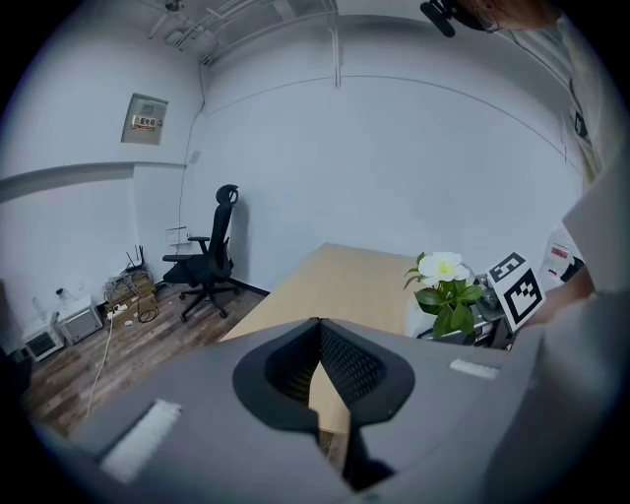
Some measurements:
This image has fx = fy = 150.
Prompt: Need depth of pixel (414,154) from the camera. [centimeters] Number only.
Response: 78.2

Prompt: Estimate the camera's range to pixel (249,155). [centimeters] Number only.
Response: 113.5

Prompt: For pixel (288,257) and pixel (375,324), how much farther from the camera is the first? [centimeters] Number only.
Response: 94.7

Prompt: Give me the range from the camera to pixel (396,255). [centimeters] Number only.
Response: 96.1

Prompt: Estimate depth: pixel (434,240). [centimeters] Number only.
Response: 89.1

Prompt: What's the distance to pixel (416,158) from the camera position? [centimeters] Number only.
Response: 78.8

